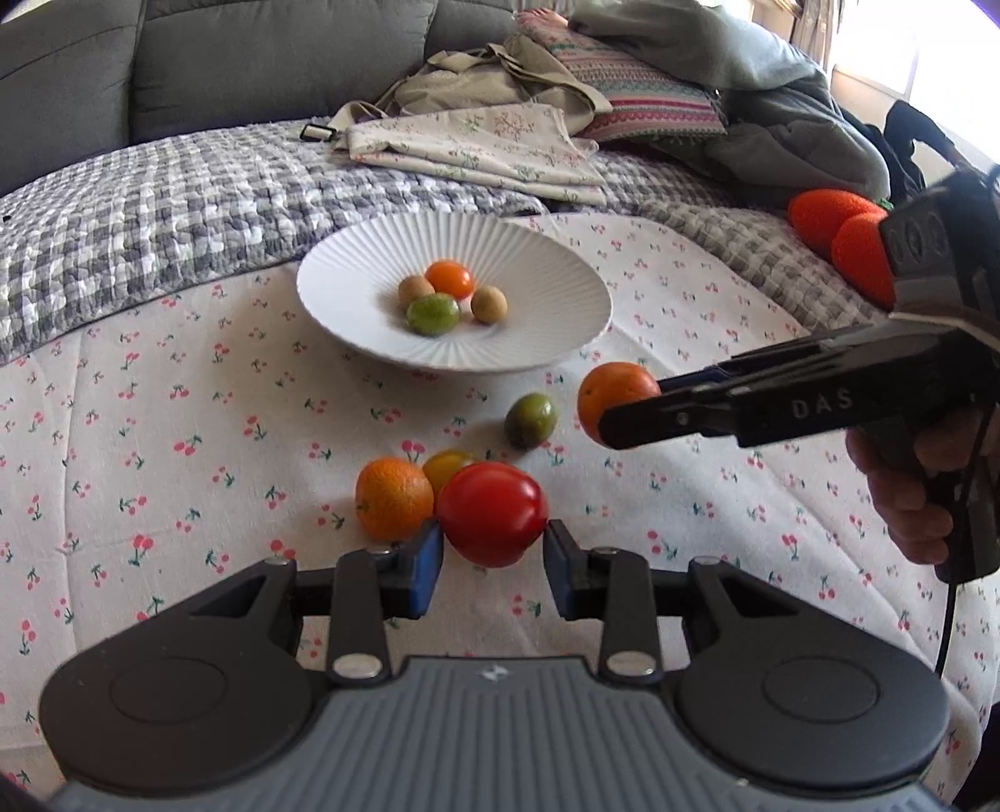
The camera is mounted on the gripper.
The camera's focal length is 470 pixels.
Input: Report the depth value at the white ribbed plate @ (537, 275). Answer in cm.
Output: 35.1 cm
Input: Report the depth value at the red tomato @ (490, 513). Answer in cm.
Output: 13.7 cm
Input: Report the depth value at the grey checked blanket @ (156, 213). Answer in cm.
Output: 29.6 cm
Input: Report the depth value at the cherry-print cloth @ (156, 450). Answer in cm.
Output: 21.0 cm
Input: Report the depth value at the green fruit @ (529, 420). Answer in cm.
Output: 24.3 cm
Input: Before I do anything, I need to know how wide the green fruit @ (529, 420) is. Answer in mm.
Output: 31 mm
